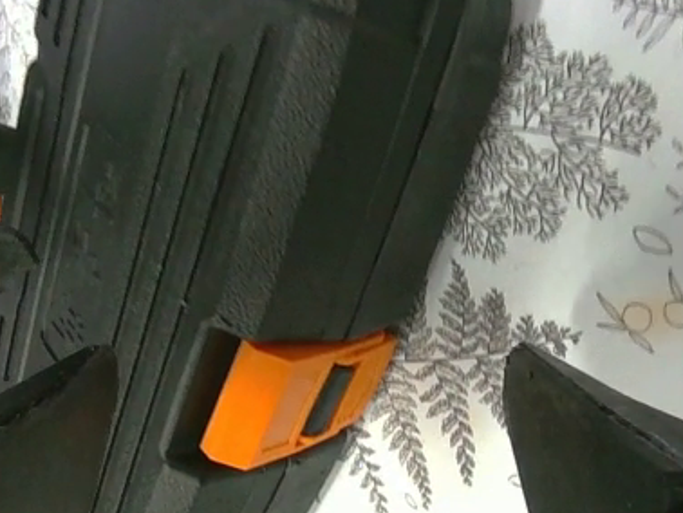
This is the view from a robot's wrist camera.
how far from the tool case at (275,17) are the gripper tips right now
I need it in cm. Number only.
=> 7.1
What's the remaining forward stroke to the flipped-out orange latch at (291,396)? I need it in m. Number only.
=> 0.007
